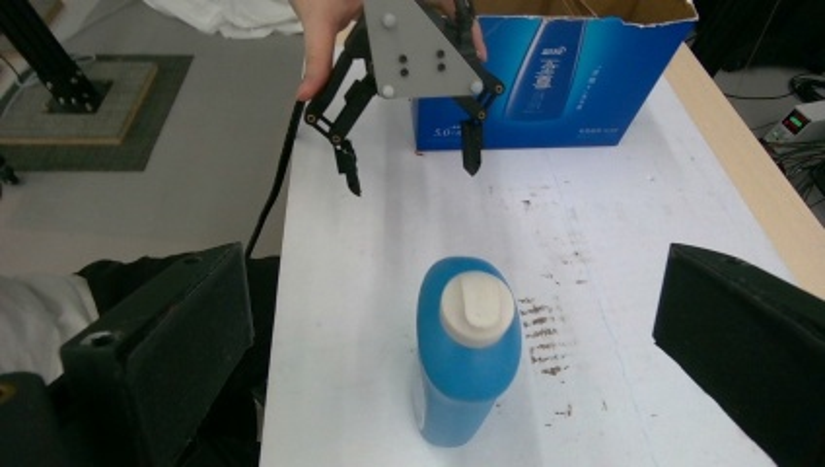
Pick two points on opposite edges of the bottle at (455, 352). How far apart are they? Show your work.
True span ~ 4.8 cm
Edge pixels: (419, 352), (520, 352)
Apparent span = 520 - 419 = 101 px
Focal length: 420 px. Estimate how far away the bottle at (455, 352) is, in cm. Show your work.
Distance = focal length * true span / apparent span = 420 * 4.8 / 101 = 20.0 cm
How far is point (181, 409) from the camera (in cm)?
6.7
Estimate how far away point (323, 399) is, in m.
0.342
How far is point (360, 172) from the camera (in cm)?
47.8
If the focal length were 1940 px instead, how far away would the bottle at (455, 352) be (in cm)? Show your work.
Distance = focal length * true span / apparent span = 1940 * 4.8 / 101 = 92.2 cm
